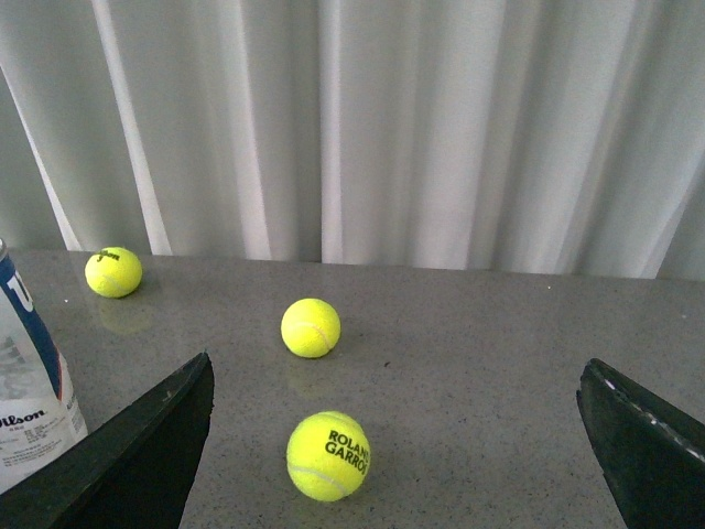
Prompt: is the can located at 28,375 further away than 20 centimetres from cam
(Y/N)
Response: Y

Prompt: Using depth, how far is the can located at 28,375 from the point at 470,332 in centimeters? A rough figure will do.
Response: 45

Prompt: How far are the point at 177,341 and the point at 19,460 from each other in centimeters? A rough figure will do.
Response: 22

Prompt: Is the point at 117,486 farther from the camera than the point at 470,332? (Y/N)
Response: N

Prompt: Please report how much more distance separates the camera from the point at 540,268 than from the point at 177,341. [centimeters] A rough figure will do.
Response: 18

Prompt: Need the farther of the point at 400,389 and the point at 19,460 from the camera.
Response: point at 400,389

